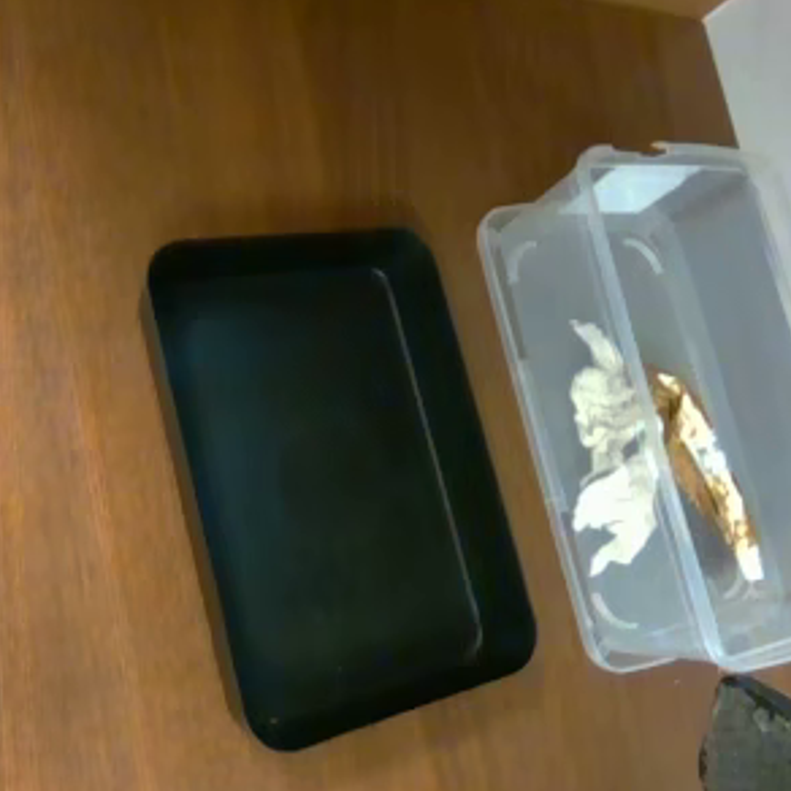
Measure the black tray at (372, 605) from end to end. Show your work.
Real size ≈ 28.2 cm
Edge pixels: (272, 240), (400, 710)
Size in the image = √((400 - 272)² + (710 - 240)²) = 487 px
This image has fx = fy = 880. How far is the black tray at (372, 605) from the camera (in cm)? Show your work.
Distance = focal length · real size / size in the image = 880 · 28.2 / 487 = 51.0 cm
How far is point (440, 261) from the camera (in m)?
0.598
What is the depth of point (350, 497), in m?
0.527
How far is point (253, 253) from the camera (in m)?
0.515
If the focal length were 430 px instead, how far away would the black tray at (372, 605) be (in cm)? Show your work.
Distance = focal length · real size / size in the image = 430 · 28.2 / 487 = 24.9 cm
